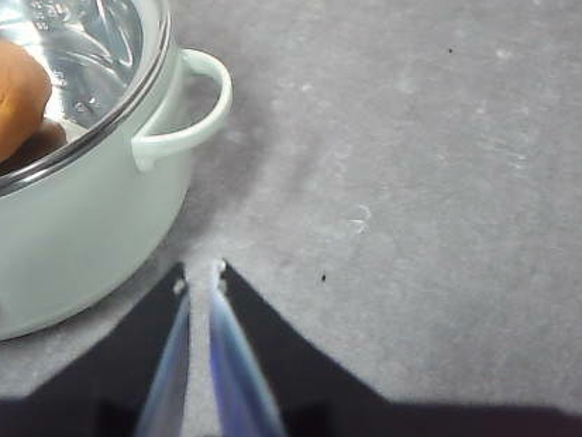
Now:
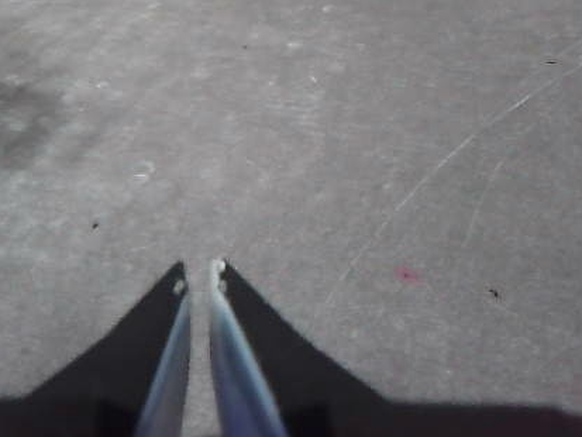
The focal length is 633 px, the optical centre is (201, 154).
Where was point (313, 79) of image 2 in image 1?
[526, 111]
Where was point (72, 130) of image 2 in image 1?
[286, 150]
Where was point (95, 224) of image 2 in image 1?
[323, 277]
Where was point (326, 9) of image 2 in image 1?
[537, 0]
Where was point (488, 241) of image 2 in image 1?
out of view
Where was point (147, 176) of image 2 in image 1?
[365, 224]
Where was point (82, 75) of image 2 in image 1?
[285, 71]
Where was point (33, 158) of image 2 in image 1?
[255, 183]
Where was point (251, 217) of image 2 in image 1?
[469, 294]
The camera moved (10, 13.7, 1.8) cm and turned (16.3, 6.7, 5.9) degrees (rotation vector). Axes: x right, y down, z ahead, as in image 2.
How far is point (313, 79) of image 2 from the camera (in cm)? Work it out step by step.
Same point in image 1: (526, 111)
Lens distortion: small
Without the rotation = (526, 111) rotated by (-16.3, -6.7, -5.9) degrees = (444, 262)
Disparity in y = 262 − 79 = 183 px
Pixels from centre = 262 − 154 = 108 px
Depth = (focal length × move down − pixels from centre × move ahead) / disparity = (633 × 13.7 − 108 × 1.8) / 183 = (8672.1 − 194.4) / 183 = 8477.7 / 183 = 46.3 cm
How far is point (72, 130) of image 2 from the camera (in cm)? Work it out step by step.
Same point in image 1: (286, 150)
Lens distortion: small
Without the rotation = (286, 150) rotated by (-16.3, -6.7, -5.9) degrees = (222, 329)
Disparity in y = 329 − 130 = 199 px
Pixels from centre = 329 − 154 = 175 px
Depth = (focal length × move down − pixels from centre × move ahead) / disparity = (633 × 13.7 − 175 × 1.8) / 199 = (8672.1 − 315) / 199 = 8357.1 / 199 = 42.0 cm
